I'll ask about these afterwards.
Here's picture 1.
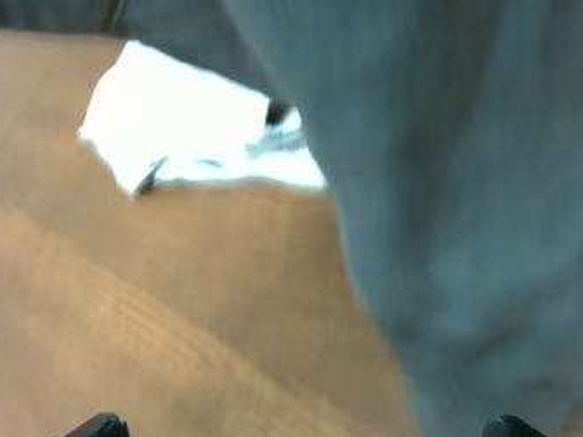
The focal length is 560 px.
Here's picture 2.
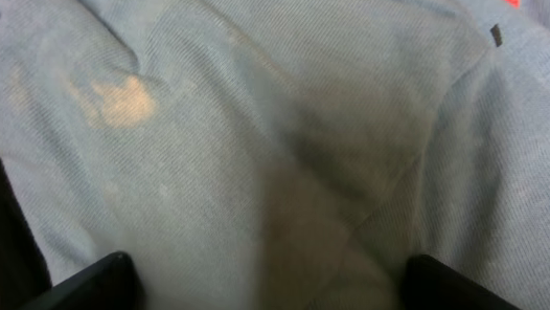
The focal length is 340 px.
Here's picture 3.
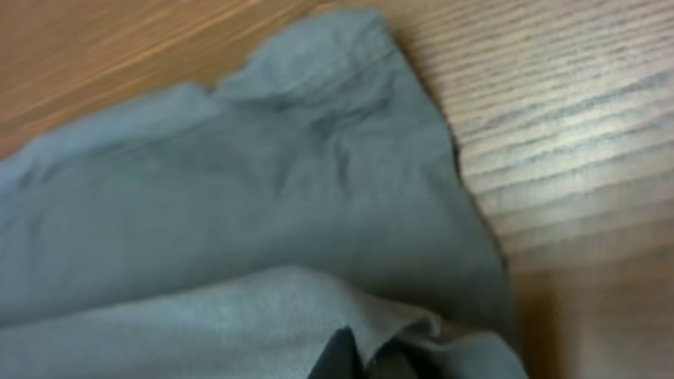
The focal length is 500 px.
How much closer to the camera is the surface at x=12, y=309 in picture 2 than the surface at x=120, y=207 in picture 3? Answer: 23.2 centimeters.
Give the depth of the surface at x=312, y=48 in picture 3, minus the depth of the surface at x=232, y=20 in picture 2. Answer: 14.2 centimeters.
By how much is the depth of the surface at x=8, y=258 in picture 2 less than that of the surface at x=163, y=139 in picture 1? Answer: 31.5 centimeters.
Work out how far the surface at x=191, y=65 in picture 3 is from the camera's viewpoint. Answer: 31.4 centimeters.
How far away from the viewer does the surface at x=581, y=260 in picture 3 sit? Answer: 20.7 centimeters.
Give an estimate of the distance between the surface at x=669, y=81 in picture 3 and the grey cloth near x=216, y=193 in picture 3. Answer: 23.3 centimeters.
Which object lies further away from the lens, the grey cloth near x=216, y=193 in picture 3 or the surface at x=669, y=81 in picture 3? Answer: The grey cloth near x=216, y=193 in picture 3.
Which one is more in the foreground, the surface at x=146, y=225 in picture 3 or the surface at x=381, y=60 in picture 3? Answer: The surface at x=381, y=60 in picture 3.
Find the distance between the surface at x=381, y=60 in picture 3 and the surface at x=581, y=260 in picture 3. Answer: 12.9 centimeters.
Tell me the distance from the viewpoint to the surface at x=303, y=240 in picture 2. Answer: 9.2 centimeters.
